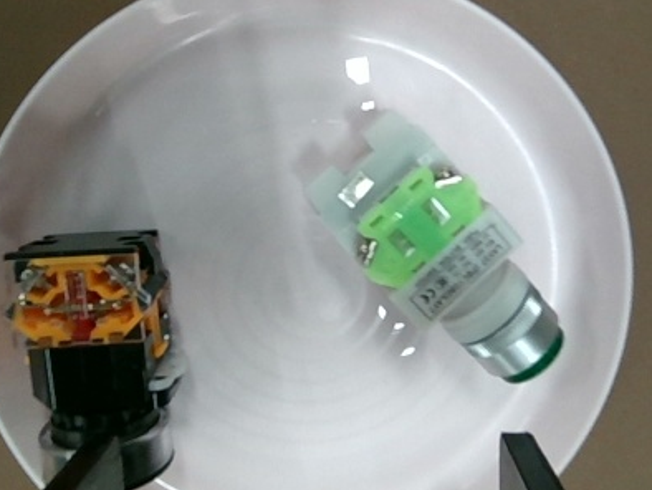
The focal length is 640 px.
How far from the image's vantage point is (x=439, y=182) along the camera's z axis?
16.3cm

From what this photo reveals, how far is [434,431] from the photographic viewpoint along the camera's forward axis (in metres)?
0.21

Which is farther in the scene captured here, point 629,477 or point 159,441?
point 629,477

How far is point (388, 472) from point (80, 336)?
0.348 feet

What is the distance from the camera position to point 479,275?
167mm

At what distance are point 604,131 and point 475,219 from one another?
0.204 ft

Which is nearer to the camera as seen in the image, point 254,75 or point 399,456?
point 254,75

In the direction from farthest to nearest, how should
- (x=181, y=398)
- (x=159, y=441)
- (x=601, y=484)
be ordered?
(x=601, y=484)
(x=181, y=398)
(x=159, y=441)

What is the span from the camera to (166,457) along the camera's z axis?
0.18 meters

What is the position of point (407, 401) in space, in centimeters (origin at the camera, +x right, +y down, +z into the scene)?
(2.6, 5.0, 20.5)

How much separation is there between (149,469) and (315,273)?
7.0 centimetres

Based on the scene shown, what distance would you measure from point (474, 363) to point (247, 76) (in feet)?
0.37

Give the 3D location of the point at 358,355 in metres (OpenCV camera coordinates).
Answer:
(0.010, 0.034, 0.201)

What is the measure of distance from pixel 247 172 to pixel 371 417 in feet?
0.28

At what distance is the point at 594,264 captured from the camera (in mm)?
188

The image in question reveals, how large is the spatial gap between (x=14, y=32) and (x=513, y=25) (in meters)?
0.14

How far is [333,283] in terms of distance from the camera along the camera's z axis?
195 mm

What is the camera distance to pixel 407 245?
0.539 ft

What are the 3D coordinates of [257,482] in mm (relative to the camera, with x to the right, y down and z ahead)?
(-22, 75, 208)

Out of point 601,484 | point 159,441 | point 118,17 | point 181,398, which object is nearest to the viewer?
point 118,17

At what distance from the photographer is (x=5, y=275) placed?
0.581 ft

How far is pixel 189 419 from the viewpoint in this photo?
202 millimetres

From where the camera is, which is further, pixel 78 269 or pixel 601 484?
pixel 601 484
